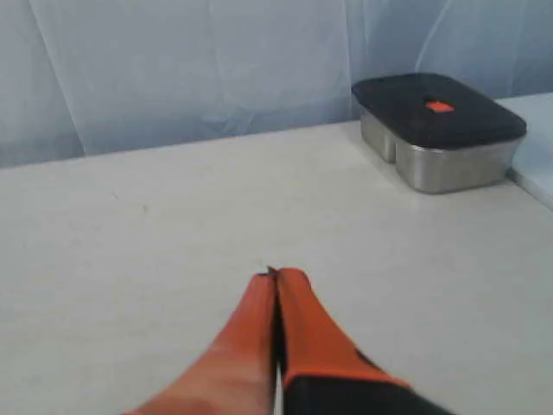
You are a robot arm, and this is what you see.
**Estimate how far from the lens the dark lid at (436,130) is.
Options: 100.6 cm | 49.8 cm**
49.8 cm

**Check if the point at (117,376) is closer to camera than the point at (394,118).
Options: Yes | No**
Yes

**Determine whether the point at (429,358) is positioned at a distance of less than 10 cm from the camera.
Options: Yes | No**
No

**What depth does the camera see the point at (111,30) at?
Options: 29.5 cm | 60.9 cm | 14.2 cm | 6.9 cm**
60.9 cm

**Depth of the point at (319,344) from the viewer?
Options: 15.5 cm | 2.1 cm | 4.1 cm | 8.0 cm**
8.0 cm

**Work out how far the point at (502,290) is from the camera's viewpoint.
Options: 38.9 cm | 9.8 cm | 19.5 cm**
38.9 cm

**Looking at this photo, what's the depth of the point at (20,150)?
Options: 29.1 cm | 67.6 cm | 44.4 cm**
67.6 cm

